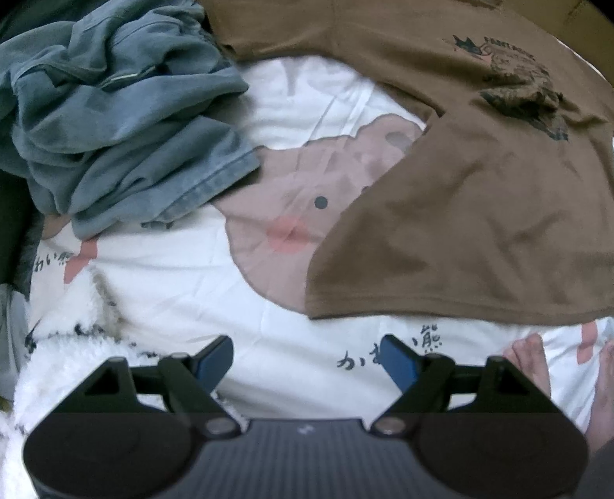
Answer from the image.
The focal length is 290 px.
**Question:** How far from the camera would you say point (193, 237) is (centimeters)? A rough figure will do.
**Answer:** About 22 cm.

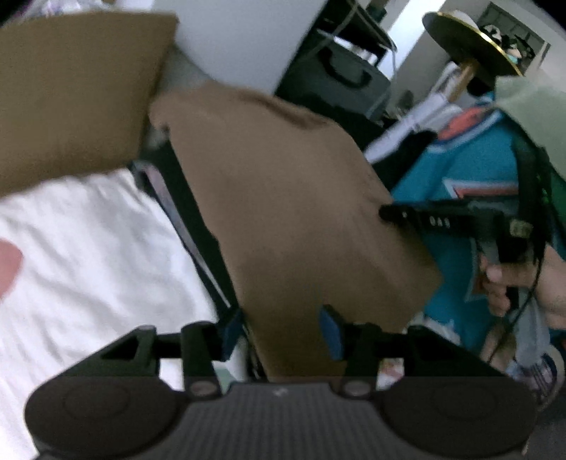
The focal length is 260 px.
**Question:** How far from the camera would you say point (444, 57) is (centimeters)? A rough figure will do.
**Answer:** About 154 cm.

